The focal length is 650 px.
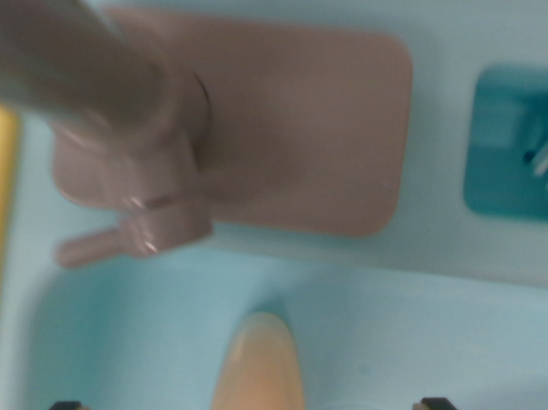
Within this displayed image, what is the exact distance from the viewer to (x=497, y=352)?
230mm

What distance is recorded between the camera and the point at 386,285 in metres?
0.230

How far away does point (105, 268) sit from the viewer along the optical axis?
0.666 ft

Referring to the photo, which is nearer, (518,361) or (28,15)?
(28,15)

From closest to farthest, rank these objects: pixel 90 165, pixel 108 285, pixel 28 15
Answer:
pixel 28 15 → pixel 90 165 → pixel 108 285

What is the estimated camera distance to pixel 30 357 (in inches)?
6.82

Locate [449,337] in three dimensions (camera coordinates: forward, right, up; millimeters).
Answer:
(230, 61, -46)

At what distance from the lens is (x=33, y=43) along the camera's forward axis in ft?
0.218

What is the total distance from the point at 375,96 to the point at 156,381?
13.6cm

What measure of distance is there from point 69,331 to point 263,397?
0.217 ft

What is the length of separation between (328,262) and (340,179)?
0.025 m

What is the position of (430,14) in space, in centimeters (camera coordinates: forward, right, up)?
(16.5, 4.0, 4.8)

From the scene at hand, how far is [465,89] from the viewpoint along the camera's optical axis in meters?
0.165

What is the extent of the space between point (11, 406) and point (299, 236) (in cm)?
8.9

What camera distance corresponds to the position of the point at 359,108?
5.97 inches

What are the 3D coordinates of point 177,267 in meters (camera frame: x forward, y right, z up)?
(0.229, -0.034, -0.022)

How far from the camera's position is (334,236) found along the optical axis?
16.2 cm

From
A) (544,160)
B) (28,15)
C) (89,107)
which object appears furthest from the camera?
(544,160)

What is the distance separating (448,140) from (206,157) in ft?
0.203

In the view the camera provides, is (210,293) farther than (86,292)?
Yes

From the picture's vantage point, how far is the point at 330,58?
5.96 inches

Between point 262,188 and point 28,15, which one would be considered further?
point 262,188
